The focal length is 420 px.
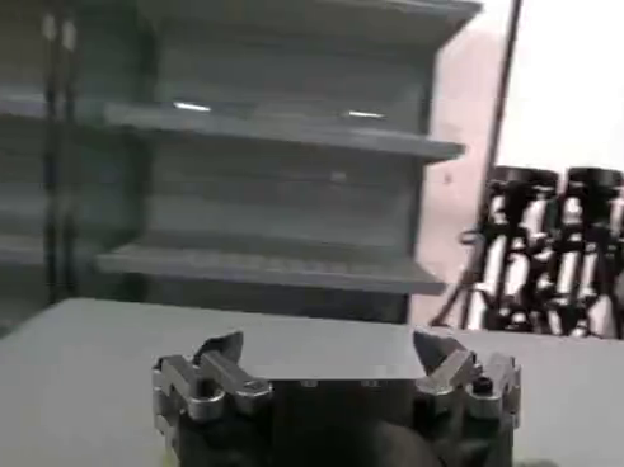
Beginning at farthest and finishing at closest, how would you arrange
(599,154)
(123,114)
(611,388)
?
(599,154), (123,114), (611,388)

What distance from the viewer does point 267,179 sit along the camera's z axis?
1401 millimetres

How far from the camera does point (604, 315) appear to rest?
1.514 meters

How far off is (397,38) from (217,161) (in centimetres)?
68.0

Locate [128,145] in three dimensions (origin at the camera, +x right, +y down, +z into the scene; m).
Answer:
(-0.542, -0.261, 1.232)

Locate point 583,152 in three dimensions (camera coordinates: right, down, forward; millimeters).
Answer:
(1128, -335, 1747)

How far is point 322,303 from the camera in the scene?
1.433m

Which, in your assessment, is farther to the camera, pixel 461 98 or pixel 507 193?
pixel 461 98

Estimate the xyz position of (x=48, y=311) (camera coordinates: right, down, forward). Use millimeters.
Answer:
(-339, 101, 531)

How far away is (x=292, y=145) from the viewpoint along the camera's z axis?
138.9 cm

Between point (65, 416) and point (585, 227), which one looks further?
point (585, 227)

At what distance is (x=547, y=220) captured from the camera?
3.704 feet

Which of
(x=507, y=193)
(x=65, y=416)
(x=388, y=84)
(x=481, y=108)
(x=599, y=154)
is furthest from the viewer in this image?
(x=599, y=154)

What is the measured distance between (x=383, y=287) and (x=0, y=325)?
49.64 inches

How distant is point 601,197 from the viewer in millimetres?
1301

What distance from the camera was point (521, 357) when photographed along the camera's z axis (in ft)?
1.794

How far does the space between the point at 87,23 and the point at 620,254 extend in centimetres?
174.4

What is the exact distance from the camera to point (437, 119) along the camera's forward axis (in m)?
1.540

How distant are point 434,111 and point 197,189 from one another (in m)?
0.857

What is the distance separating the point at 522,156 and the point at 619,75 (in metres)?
0.509

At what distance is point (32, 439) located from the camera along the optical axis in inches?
12.02

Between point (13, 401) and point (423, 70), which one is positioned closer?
point (13, 401)

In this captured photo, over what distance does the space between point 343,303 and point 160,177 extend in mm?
745
